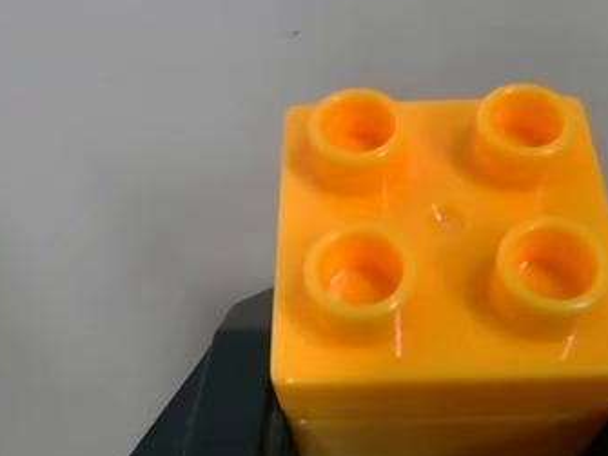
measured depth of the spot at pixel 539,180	7 cm
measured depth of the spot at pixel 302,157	8 cm
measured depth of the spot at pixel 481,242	7 cm
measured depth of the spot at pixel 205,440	6 cm
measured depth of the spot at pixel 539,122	8 cm
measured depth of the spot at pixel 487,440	7 cm
